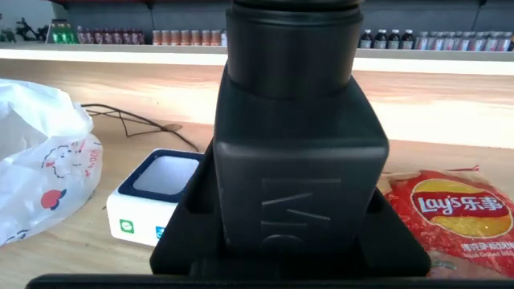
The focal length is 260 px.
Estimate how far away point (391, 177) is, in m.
0.302
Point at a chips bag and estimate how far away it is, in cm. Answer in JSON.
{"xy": [454, 221], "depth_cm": 23.4}
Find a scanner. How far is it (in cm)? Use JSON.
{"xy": [157, 209], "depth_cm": 27.3}
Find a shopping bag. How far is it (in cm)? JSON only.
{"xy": [40, 177], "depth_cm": 32.2}
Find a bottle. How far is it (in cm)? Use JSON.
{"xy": [293, 161], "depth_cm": 5.3}
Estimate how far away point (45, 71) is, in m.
0.653
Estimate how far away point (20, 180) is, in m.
0.306
